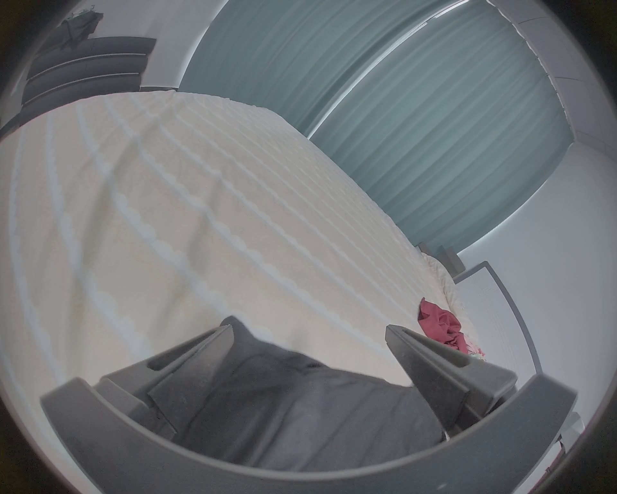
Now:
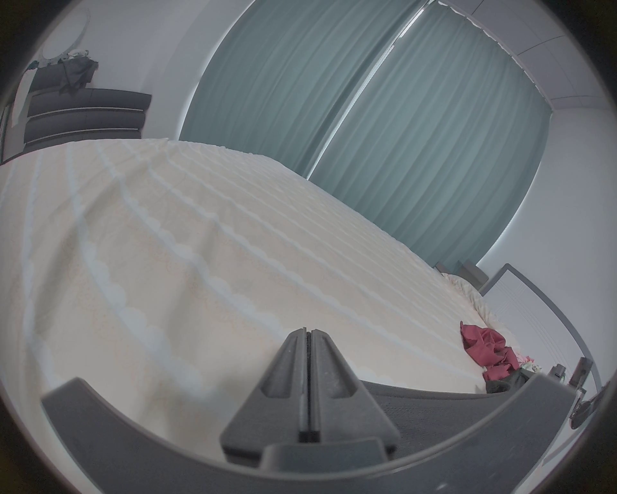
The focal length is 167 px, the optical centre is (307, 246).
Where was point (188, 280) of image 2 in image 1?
[200, 222]
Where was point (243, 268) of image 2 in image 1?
[240, 217]
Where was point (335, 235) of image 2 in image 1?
[322, 199]
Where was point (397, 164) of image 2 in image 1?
[401, 140]
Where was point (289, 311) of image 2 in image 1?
[270, 252]
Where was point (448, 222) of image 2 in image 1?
[439, 207]
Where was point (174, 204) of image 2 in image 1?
[185, 161]
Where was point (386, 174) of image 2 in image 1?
[387, 147]
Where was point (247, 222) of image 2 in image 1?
[245, 180]
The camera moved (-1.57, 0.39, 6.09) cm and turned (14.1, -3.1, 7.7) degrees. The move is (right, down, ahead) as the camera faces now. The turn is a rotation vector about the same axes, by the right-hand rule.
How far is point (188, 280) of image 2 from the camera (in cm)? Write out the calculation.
Same point in image 1: (200, 222)
Lens distortion: too large to triangulate
Depth by eye: about 12.4 cm
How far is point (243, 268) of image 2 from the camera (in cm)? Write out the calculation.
Same point in image 1: (240, 217)
Lens distortion: small
Corrected for the turn = (240, 217) rotated by (-14.1, 3.1, -7.7) degrees = (250, 267)
Shift in x = 250 - 243 = 7 px, too small to triangulate
Depth by eye: about 17.5 cm
